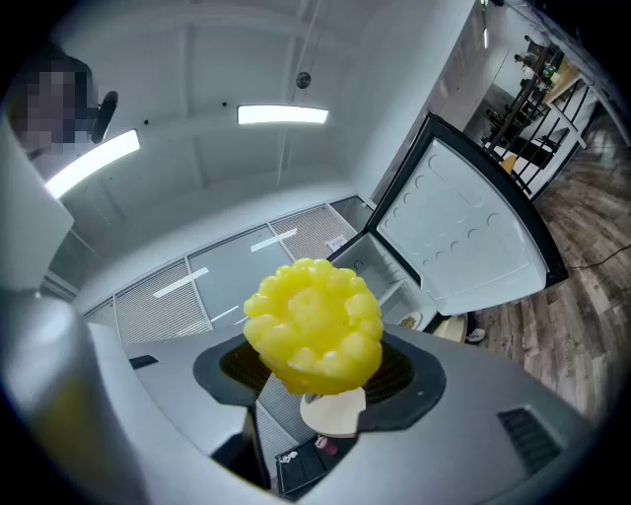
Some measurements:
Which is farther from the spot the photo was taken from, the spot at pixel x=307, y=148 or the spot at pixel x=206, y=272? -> The spot at pixel x=307, y=148
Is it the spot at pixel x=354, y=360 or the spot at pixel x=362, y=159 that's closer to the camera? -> The spot at pixel x=354, y=360
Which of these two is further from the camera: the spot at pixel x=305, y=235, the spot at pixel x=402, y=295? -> The spot at pixel x=305, y=235
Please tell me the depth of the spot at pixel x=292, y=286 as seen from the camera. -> 0.09 m
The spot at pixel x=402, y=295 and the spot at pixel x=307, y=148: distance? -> 3.03 m
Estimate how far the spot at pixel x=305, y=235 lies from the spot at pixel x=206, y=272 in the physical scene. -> 1.31 m
